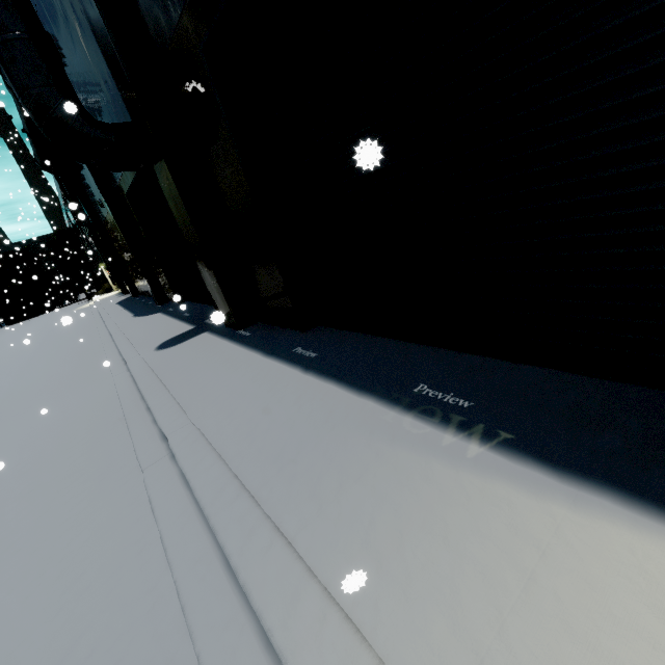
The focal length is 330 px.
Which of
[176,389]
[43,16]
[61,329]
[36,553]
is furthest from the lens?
[61,329]

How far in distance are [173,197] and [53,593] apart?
656 centimetres

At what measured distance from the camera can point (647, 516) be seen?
183 cm

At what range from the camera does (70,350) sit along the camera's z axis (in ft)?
43.7

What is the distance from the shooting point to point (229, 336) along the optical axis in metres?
7.48

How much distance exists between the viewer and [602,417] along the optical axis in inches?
99.2

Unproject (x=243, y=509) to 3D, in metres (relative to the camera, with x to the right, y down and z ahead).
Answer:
(-0.72, 1.43, 2.68)

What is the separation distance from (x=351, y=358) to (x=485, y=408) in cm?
202

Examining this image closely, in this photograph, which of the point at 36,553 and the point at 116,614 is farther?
the point at 36,553

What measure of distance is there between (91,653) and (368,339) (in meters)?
4.13

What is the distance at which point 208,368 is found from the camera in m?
5.98

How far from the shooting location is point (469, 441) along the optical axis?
2678mm

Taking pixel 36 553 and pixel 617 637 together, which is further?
pixel 36 553

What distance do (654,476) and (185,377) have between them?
5995 millimetres

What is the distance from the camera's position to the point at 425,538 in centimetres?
208

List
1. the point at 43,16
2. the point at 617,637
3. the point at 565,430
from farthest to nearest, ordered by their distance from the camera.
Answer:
the point at 43,16 → the point at 565,430 → the point at 617,637

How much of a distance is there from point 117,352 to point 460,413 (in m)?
10.5

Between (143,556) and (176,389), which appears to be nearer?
(143,556)

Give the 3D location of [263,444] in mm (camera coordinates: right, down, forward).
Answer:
(-717, 1159, 3449)

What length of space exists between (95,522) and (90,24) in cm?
822

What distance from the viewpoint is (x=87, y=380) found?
8.59m

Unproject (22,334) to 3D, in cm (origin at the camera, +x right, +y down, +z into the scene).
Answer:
(-2443, 12, 2619)

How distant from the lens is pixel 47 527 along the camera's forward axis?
370 cm
